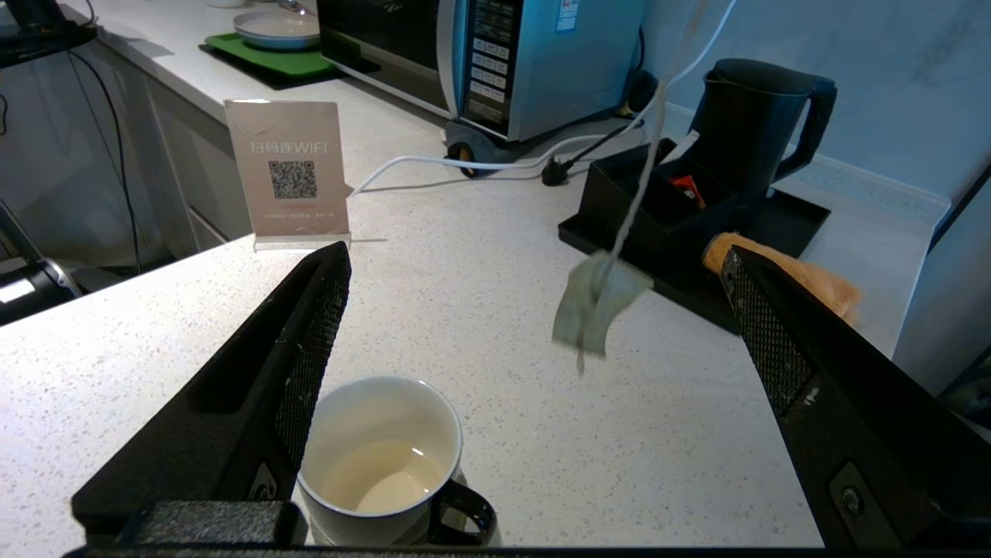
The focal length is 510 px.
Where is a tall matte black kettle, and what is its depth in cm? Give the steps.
Pixel: (755, 98)
Opposite edges: (740, 195), (776, 66)
Apparent size = √((776 - 740)² + (195 - 66)²) = 134 px
Physical size ≈ 15.5 cm
Distance = focal length × physical size / apparent size = 510 × 15.5 / 134 = 59.0 cm
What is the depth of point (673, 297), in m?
0.544
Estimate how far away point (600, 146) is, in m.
0.821
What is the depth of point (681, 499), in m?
0.373
